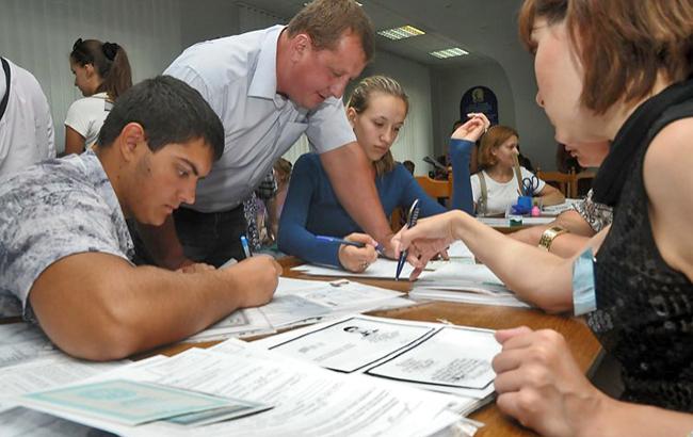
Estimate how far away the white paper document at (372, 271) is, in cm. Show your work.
Edge pixels: (292, 267), (411, 271)
True size ≈ 29.3 cm
Size in the image = √((411 - 292)² + (271 - 267)²) = 119 px
Focal length ≈ 580 px
Distance from the camera = focal length · true size / size in the image = 580 · 29.3 / 119 = 142.8 cm
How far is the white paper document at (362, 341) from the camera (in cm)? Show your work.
Edge pixels: (268, 348), (436, 328)
True size ≈ 23.3 cm
Size in the image = √((436 - 268)² + (348 - 328)²) = 169 px
Distance from the camera = focal length · true size / size in the image = 580 · 23.3 / 169 = 80.0 cm
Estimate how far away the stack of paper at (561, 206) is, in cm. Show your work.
Edge pixels: (541, 214), (581, 199)
True size ≈ 24.6 cm
Size in the image = √((581 - 541)² + (214 - 199)²) = 43 px
Distance from the camera = focal length · true size / size in the image = 580 · 24.6 / 43 = 331.8 cm
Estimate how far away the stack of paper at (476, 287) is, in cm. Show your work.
Edge pixels: (409, 295), (528, 304)
True size ≈ 24.2 cm
Size in the image = √((528 - 409)² + (304 - 295)²) = 119 px
Distance from the camera = focal length · true size / size in the image = 580 · 24.2 / 119 = 117.9 cm
